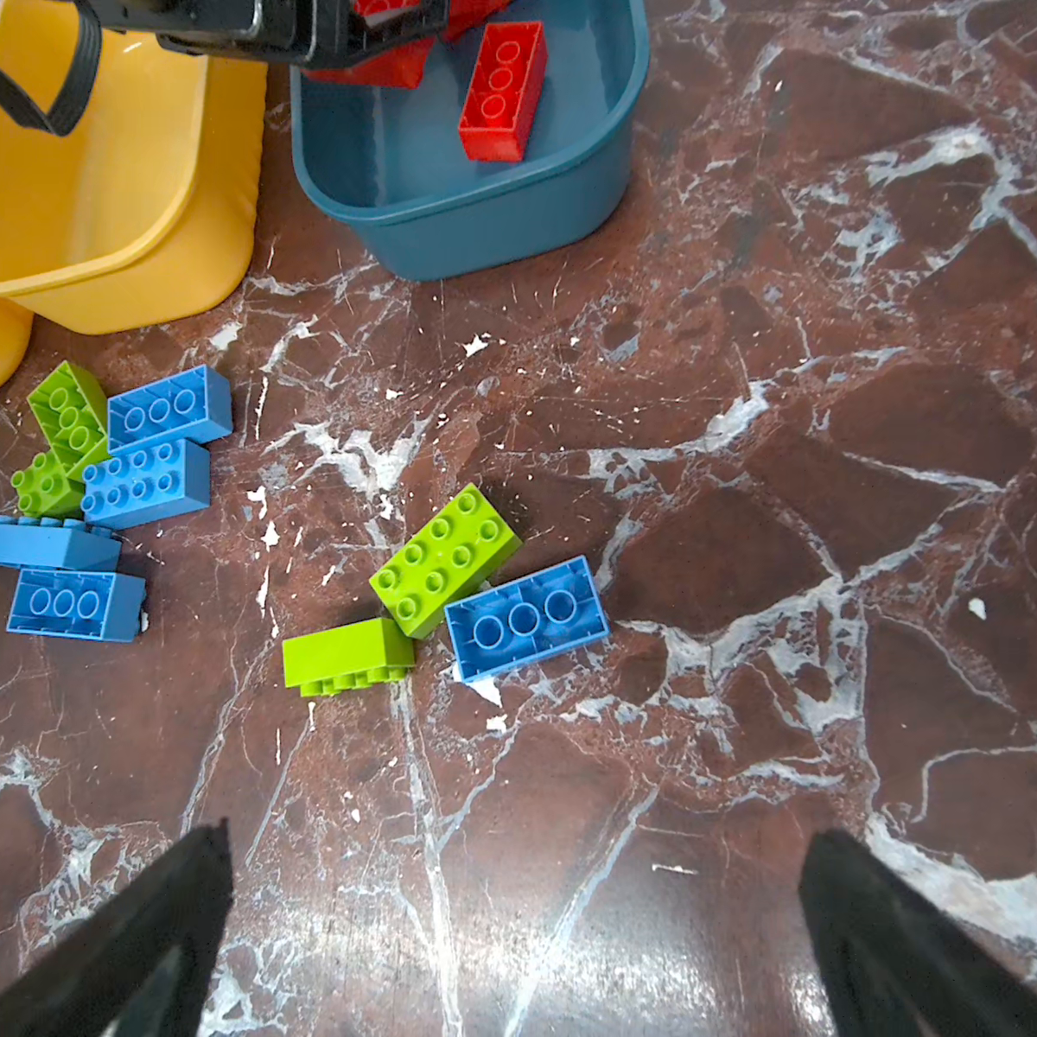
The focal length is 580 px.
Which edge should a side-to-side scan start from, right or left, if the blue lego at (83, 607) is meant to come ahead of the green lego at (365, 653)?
left
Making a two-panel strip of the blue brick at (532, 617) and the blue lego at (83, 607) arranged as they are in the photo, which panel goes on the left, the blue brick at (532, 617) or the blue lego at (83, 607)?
the blue lego
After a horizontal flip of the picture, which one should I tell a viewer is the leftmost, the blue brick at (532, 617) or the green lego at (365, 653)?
the blue brick
